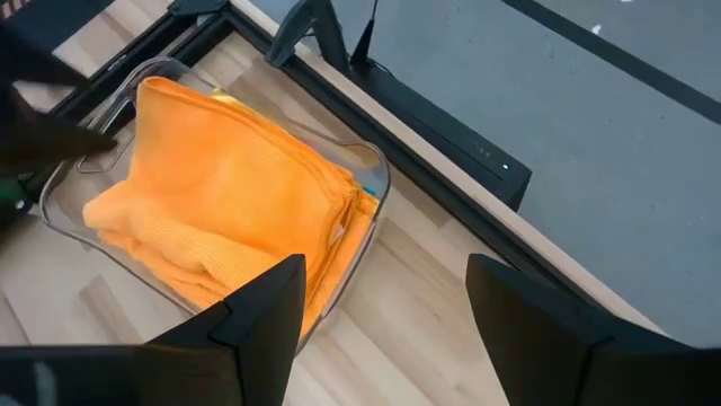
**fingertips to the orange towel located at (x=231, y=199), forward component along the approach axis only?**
Estimated 7.3 in.

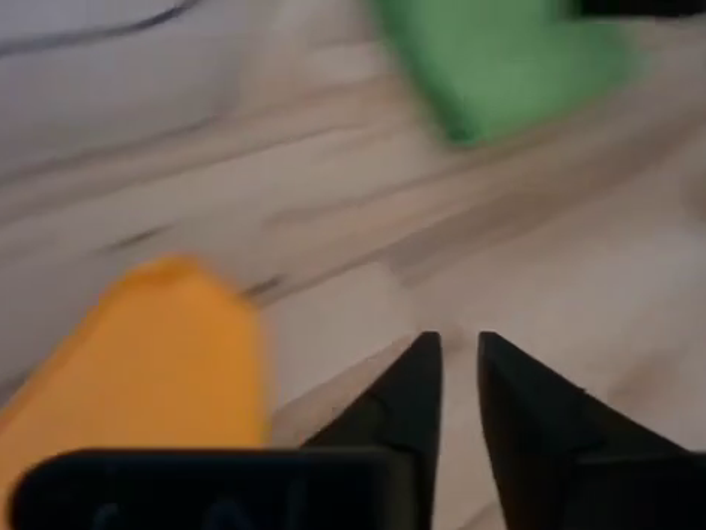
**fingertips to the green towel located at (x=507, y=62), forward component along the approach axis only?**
Estimated 9.3 in.

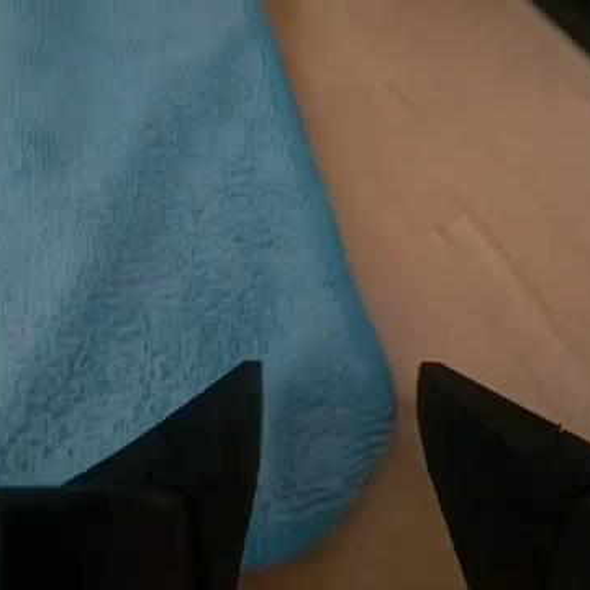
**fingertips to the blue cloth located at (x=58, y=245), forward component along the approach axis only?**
Estimated 1.6 in.

